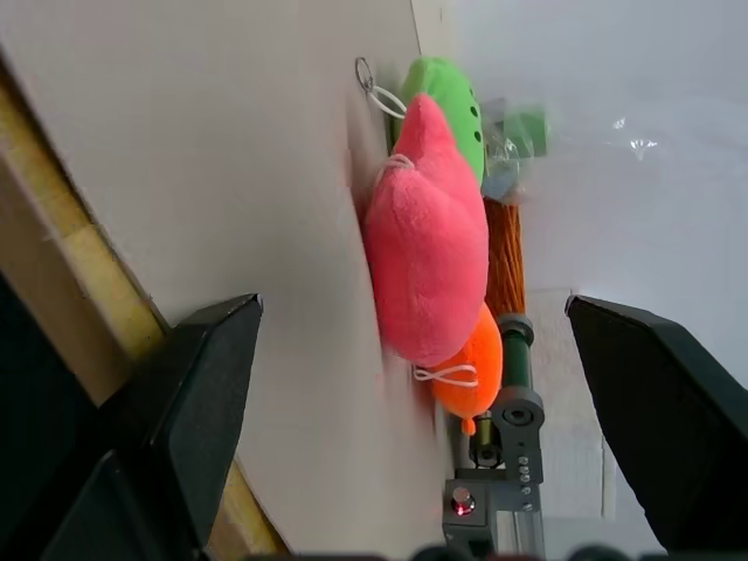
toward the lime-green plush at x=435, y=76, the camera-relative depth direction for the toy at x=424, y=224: farther
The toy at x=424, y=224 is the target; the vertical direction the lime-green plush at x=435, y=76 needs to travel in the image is down.
